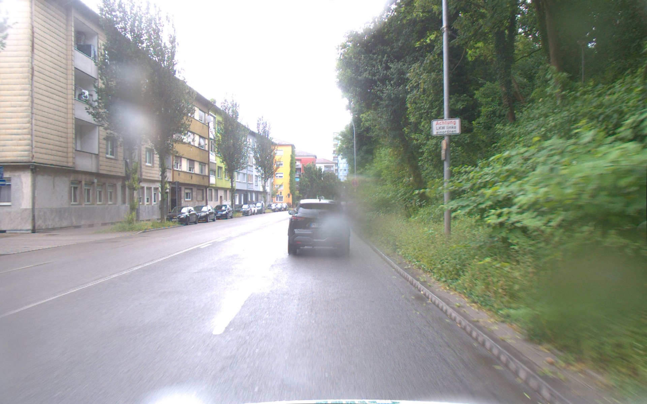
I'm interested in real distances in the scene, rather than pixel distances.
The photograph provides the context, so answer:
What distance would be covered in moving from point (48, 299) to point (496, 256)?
7224 millimetres

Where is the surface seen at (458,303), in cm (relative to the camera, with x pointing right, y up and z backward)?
(189, -146, -794)

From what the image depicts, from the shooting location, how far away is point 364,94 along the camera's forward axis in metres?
25.9

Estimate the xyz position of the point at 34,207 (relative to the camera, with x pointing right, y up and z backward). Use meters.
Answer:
(-15.34, -0.46, -28.32)

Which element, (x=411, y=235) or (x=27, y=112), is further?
(x=27, y=112)

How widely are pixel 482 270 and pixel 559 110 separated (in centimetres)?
887

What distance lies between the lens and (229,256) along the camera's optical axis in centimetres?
1573

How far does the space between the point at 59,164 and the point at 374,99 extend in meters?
18.6

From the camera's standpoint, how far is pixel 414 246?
12.7 meters

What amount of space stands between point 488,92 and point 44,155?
32050 mm

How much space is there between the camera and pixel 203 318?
738 cm

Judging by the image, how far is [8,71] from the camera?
28.3 m

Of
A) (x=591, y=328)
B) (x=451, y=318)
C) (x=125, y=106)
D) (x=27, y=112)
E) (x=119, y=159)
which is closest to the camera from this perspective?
(x=591, y=328)

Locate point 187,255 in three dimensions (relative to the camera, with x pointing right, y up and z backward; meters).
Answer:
(-4.16, -1.57, -15.98)

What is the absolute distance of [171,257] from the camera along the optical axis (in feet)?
50.1

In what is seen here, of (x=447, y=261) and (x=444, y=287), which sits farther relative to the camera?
(x=447, y=261)

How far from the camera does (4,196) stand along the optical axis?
85.3 feet

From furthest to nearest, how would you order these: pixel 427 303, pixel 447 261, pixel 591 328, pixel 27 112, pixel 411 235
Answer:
pixel 27 112
pixel 411 235
pixel 447 261
pixel 427 303
pixel 591 328

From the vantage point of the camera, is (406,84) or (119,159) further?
(119,159)

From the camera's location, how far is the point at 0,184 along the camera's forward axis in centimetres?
2594

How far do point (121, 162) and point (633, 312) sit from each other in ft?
130

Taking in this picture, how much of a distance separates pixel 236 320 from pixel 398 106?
18.7m

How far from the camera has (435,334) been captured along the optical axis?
21.5 feet
